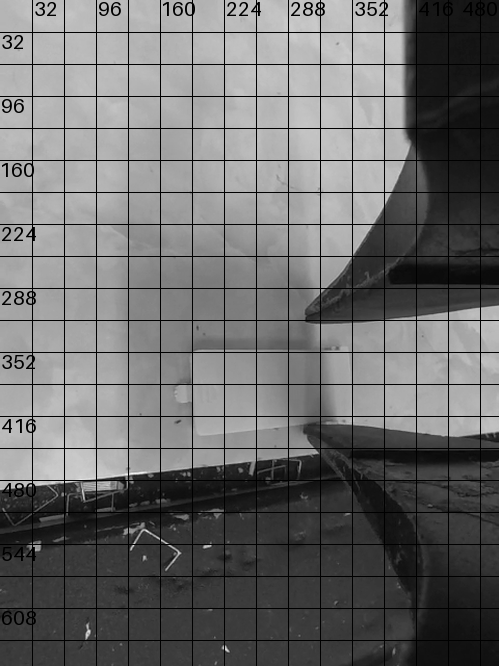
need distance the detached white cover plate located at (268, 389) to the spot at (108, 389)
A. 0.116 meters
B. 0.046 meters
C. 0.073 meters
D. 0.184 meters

B. 0.046 meters

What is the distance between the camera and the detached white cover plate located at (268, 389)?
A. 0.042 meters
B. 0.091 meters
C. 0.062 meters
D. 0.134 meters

D. 0.134 meters

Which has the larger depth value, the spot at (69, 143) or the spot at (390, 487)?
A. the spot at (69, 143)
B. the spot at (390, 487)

A. the spot at (69, 143)

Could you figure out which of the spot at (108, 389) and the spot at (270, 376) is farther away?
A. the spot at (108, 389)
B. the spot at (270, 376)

B. the spot at (270, 376)

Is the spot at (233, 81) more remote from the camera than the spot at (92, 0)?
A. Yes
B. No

A. Yes

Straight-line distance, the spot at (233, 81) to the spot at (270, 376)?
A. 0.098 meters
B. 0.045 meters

A. 0.098 meters

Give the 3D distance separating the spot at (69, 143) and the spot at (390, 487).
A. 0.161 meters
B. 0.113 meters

B. 0.113 meters

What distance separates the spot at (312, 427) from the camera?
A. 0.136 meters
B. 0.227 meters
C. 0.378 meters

A. 0.136 meters

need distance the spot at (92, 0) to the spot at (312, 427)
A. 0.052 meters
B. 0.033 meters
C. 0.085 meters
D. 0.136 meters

D. 0.136 meters

